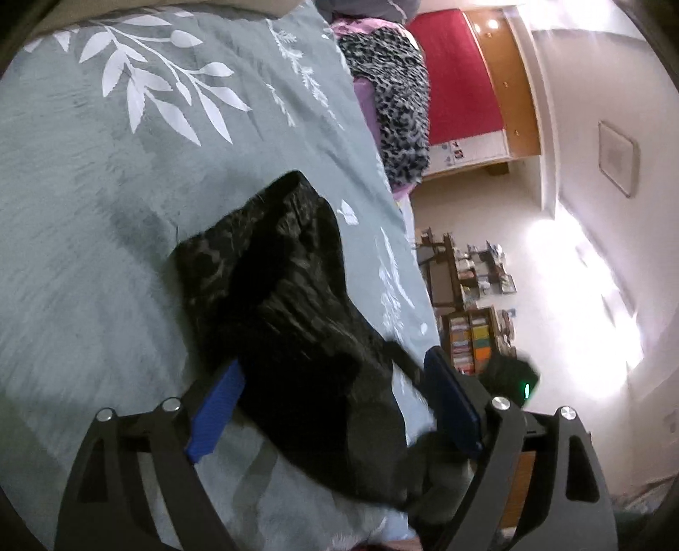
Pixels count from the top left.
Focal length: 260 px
Can you tell me whether the leopard-print blanket at x=395, y=105 or the red panel at x=455, y=71 is closer to the camera? Answer: the leopard-print blanket
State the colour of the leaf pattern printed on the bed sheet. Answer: The leaf pattern is white.
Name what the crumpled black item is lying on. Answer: A leaf-patterned sheet
What's the camera's distance to point x=204, y=228? Answer: 15 centimeters
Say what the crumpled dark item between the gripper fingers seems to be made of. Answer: It seems to be made of soft fabric.
